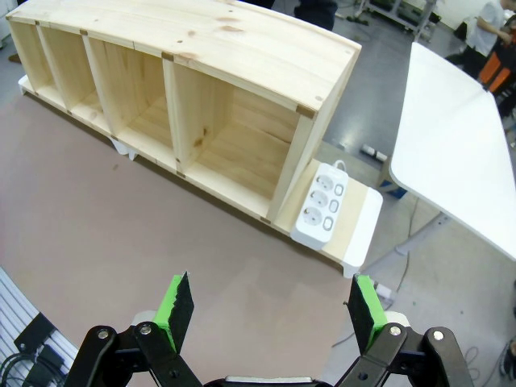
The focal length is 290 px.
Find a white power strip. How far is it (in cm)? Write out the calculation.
Pixel: (321, 203)
Edges: (304, 200), (338, 214)
Span in the image = √((338 − 304)² + (214 − 200)²) = 37 px
True span ≈ 6.9 cm
Depth = focal length × true span ÷ span in the image = 290 × 6.9 ÷ 37 = 54.1 cm
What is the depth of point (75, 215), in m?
0.547
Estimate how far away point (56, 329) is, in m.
0.530
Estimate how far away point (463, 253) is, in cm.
175.0
